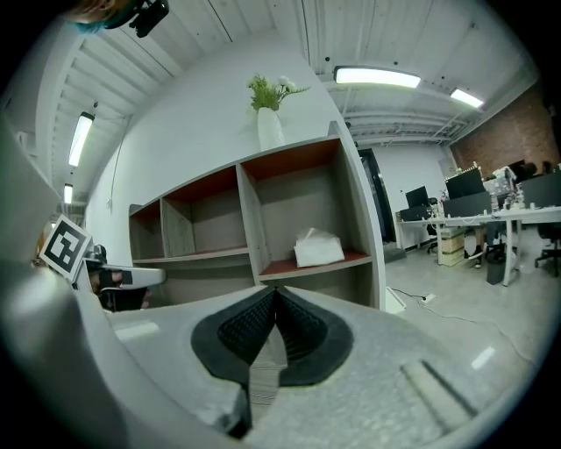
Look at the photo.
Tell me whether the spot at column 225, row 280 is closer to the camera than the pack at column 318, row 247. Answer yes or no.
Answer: No
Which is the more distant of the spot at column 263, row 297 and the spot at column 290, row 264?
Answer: The spot at column 290, row 264
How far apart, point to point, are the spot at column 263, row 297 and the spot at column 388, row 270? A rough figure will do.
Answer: 3.16 meters
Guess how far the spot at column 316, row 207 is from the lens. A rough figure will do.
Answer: 0.39 meters
